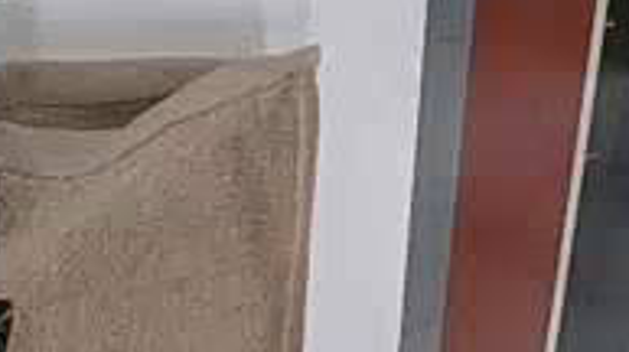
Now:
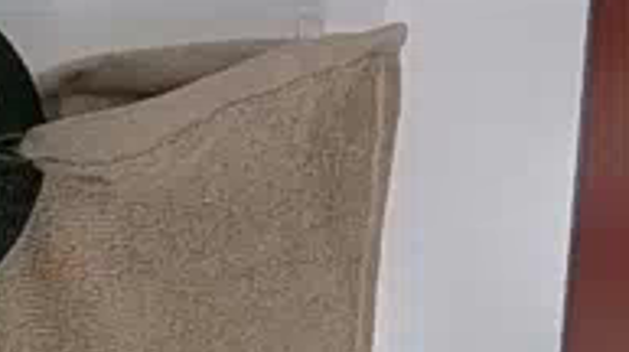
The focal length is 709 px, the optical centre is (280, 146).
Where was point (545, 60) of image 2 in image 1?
[387, 29]
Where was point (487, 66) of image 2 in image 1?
[321, 32]
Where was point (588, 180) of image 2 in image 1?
[466, 166]
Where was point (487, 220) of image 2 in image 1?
[322, 198]
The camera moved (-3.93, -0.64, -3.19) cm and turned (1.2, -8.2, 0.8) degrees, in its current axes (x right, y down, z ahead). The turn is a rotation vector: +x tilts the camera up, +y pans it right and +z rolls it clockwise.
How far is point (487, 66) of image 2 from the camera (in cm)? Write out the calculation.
Same point in image 1: (321, 32)
Lens distortion: small
Without the rotation = (321, 32) rotated by (-1.2, 8.2, -0.8) degrees = (423, 44)
Disparity in x = 423 - 487 = -64 px
Pixels from centre = 423 - 280 = 143 px
Depth = (focal length * move right - pixels from centre * move ahead) / disparity = (709 * (-3.93) - 143 * (-3.19)) / (-64) = (-2786.37 - (-456.17)) / (-64) = -2330.2 / (-64) = 36.4 cm
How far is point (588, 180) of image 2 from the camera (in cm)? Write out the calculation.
Same point in image 1: (466, 166)
Lens distortion: small
Without the rotation = (466, 166) rotated by (-1.2, 8.2, -0.8) degrees = (580, 179)
Disparity in x = 580 - 588 = -8 px, too small to triangulate
Depth by eye ≈ 204.5 cm
